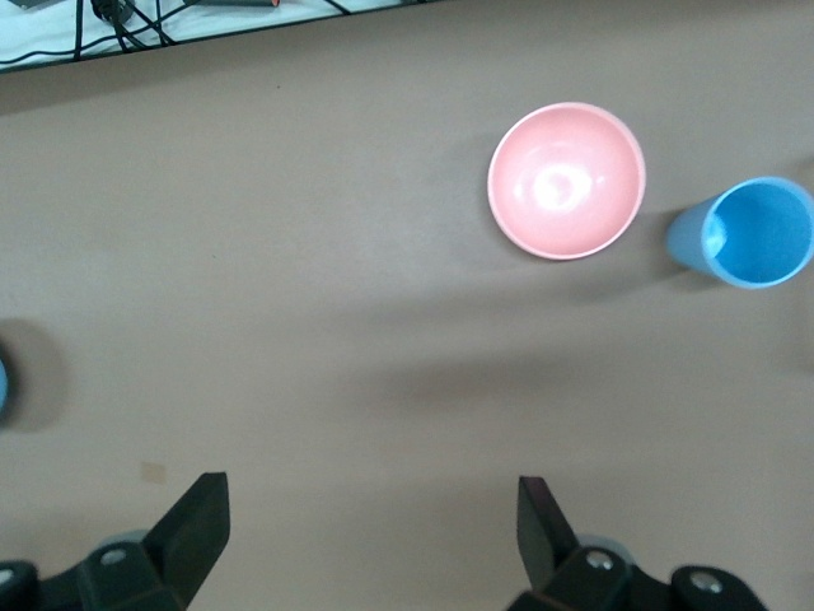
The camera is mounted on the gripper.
Which side of the fingers is the blue cup at pixel (747, 236) on, and how far over?
Answer:
Something like 32.0 centimeters to the right.
Operator question: how far should I jog the arm left/right and up/down to center on the pink bowl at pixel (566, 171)?
Answer:
Jog 16.6 centimeters to the right and 15.5 centimeters up.
Guess how far the blue cup at pixel (747, 236) is from the lens.
Answer:
I'd say 44.3 centimeters.
Determine the axial distance between the fingertips and the pink bowl.
Answer:
33.3 centimeters along the approach axis.
